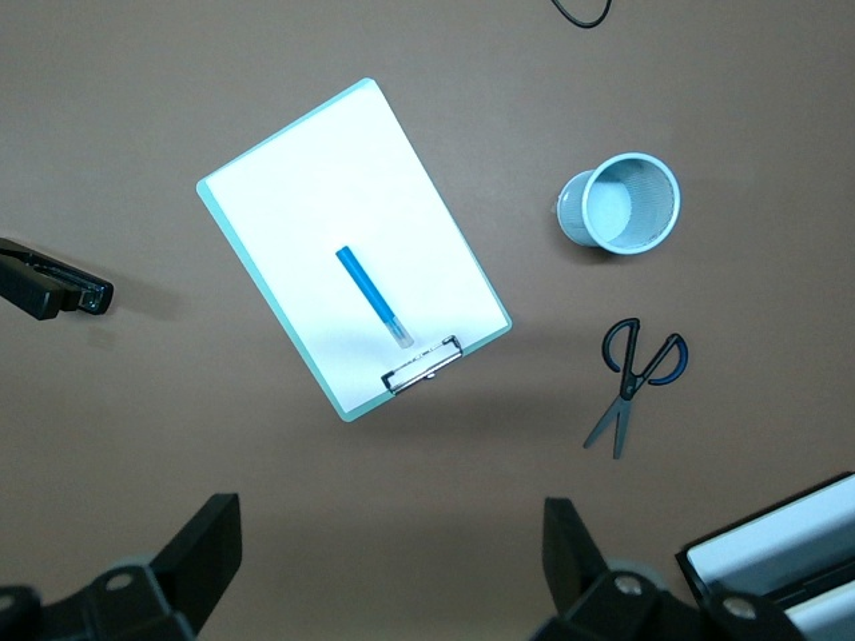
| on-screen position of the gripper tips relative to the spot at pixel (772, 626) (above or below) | above |
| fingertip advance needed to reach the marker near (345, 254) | 403 mm |
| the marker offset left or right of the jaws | left by 77 mm |
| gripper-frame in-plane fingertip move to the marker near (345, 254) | left by 77 mm, up by 87 mm |
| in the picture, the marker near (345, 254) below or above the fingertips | above |
